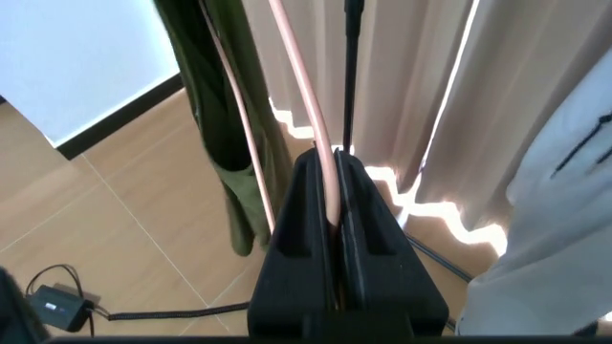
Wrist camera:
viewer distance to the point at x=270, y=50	110.1 cm
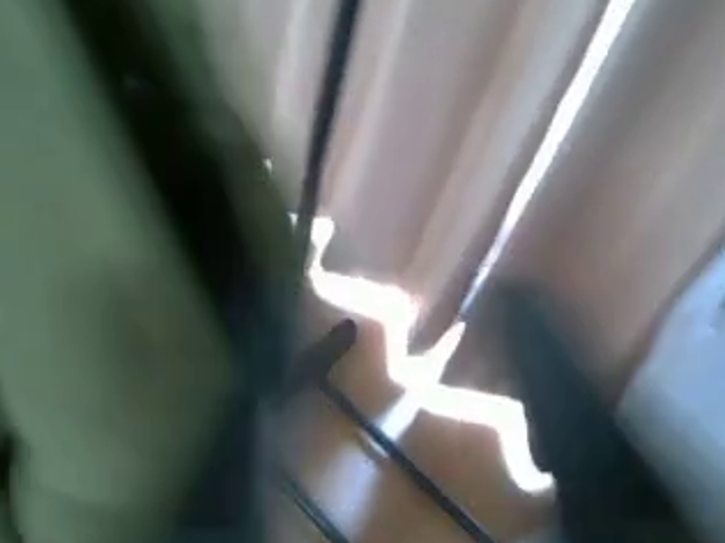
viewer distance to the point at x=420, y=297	121.1 cm
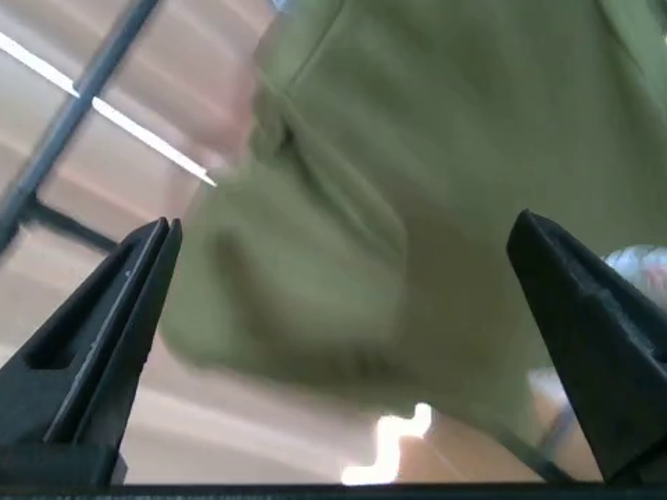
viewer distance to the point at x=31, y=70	57.3 cm
